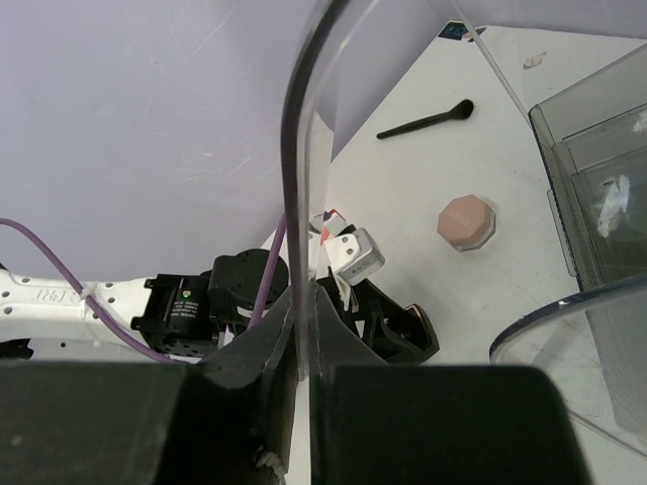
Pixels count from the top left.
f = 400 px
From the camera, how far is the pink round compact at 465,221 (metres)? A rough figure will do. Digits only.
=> 0.48
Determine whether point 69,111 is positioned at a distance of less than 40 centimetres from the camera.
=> no
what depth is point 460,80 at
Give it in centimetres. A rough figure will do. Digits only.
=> 65
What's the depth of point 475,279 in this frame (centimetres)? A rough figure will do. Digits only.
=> 47
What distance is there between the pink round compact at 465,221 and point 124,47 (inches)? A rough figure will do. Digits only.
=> 23
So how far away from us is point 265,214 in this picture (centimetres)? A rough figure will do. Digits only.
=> 88
